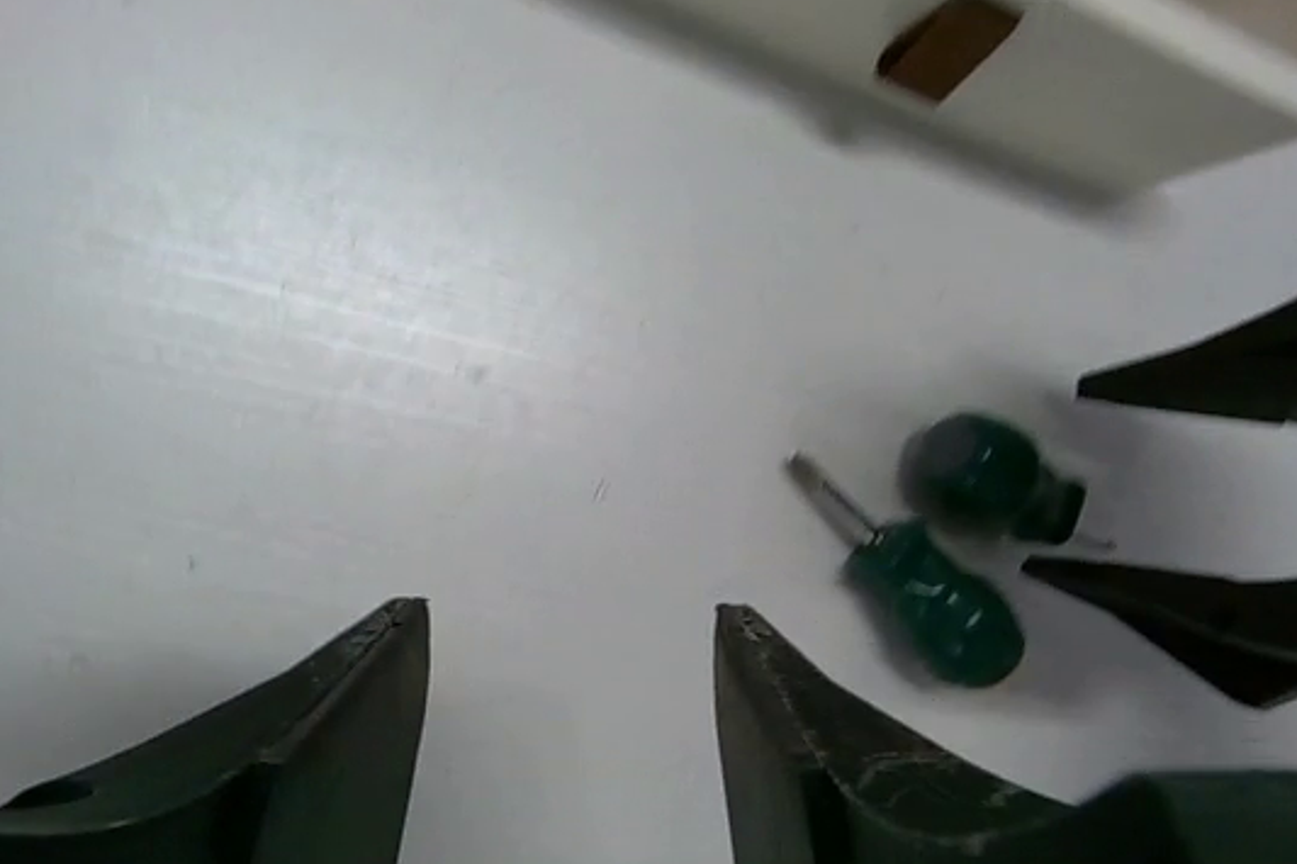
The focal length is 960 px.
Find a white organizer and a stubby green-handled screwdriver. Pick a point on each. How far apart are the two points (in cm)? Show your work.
White organizer: at (1174, 45), depth ≈ 25.4 cm
Stubby green-handled screwdriver: at (947, 609), depth ≈ 29.6 cm
Offset in the image plane ≈ 16.3 cm
Depth offset = 29.6 − 25.4 = 4.2 cm
Distance = √(offset in the image plane² + depth offset²) = √(16.3² + 4.2²) = 16.8 cm
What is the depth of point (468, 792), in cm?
26.9
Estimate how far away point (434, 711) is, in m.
0.265
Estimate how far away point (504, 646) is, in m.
0.271
